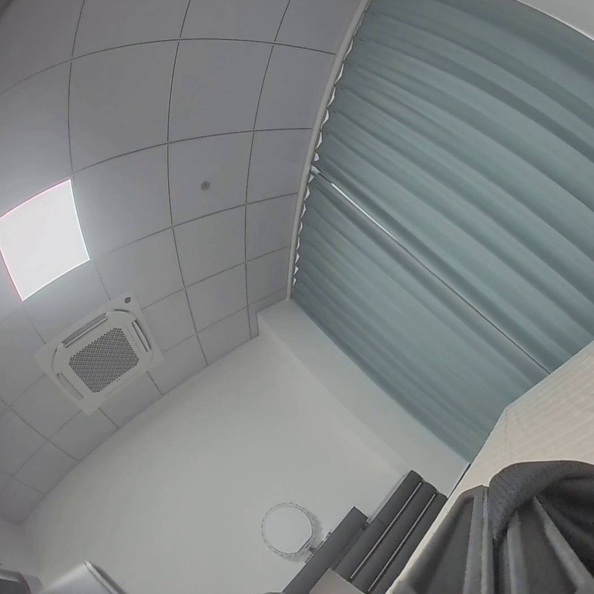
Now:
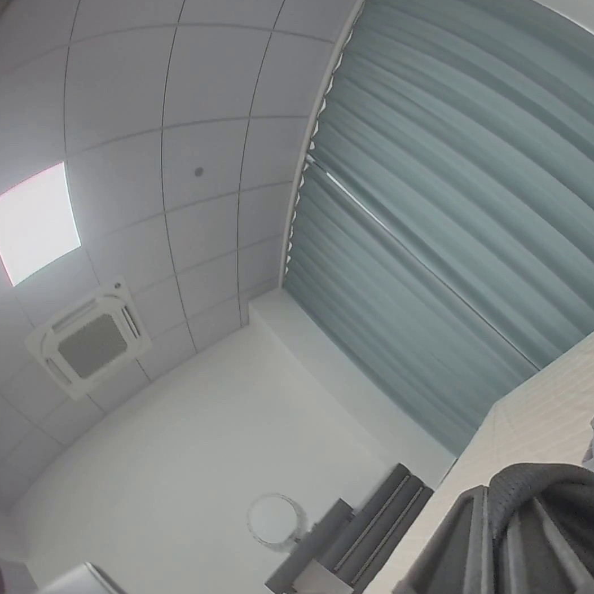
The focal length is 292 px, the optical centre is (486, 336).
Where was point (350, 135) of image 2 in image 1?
[353, 146]
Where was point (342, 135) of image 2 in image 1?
[346, 146]
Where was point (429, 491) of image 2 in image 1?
[442, 497]
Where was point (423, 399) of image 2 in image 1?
[433, 405]
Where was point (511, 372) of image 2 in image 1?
[521, 377]
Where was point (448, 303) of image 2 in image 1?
[456, 310]
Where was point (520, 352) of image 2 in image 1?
[530, 356]
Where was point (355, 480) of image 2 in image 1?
[368, 488]
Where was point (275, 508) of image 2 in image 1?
[289, 518]
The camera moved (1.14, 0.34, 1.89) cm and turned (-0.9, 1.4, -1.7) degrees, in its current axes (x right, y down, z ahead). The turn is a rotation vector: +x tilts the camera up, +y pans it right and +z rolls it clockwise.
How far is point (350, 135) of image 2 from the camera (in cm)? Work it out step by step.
In image 1: (353, 146)
Lens distortion: too large to triangulate
Depth by eye ≈ 174.7 cm
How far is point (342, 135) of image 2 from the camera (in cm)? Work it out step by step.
In image 1: (346, 146)
Lens distortion: too large to triangulate
Depth by eye ≈ 177.3 cm
